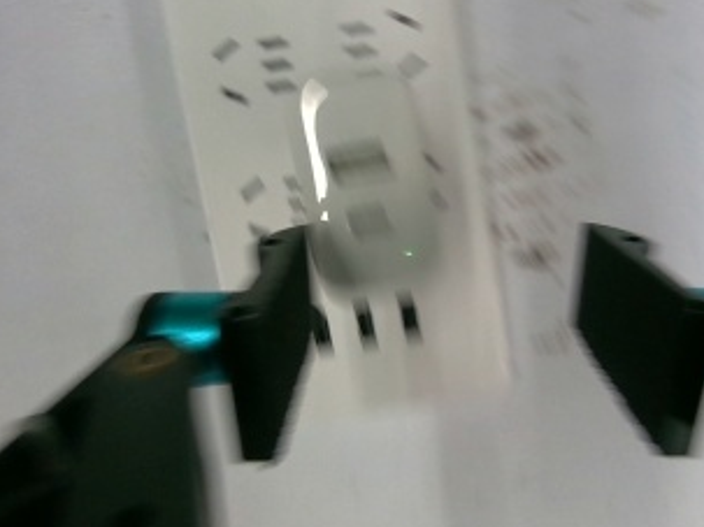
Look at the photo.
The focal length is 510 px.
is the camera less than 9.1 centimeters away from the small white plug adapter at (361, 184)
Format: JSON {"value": false}
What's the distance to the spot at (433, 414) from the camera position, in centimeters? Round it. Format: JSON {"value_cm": 19}
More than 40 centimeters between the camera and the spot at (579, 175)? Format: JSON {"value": false}
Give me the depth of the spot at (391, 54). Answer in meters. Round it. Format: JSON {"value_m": 0.15}
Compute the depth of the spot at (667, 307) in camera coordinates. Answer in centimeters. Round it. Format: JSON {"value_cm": 8}
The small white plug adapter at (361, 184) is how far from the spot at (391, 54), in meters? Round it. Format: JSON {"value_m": 0.04}
